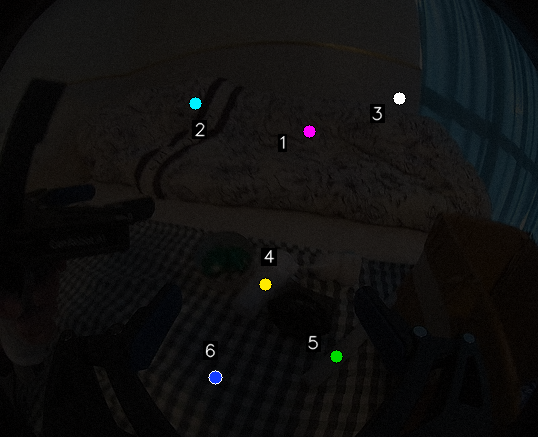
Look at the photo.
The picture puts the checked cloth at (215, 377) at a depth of 162 mm.
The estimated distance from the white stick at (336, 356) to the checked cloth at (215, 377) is 125 mm.
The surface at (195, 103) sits 672 mm from the camera.
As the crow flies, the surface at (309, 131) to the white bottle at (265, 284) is 564 mm.
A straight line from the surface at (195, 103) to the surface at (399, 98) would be 1035 mm long.
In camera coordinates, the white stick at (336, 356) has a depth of 177 mm.
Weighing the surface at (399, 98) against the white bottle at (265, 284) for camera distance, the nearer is the white bottle at (265, 284).
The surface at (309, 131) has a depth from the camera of 630 mm.
